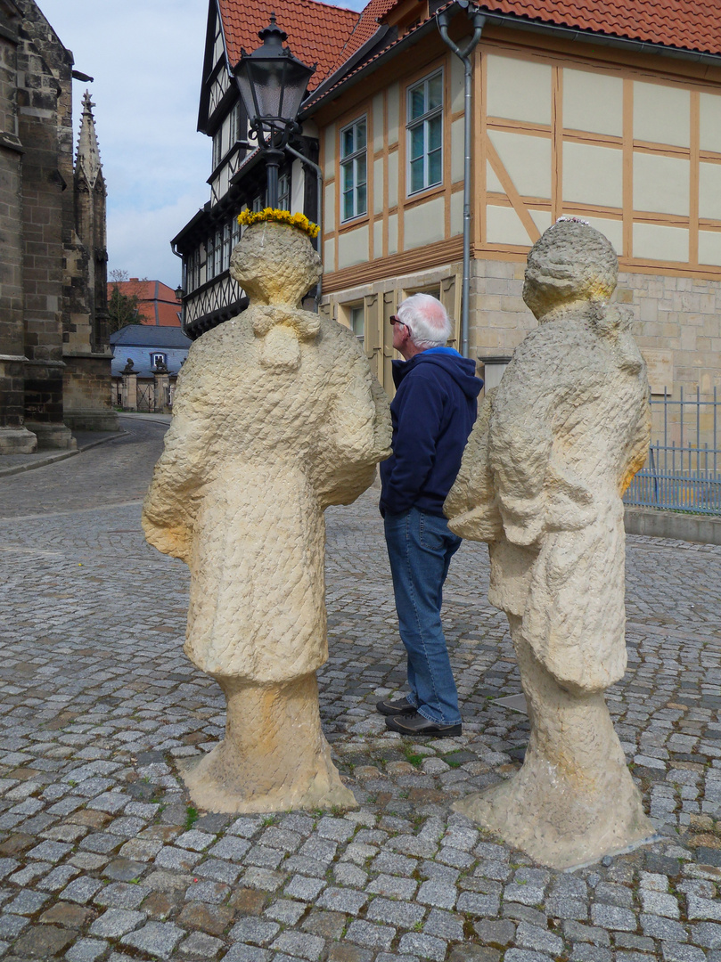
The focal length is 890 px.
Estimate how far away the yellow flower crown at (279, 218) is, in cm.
291.2
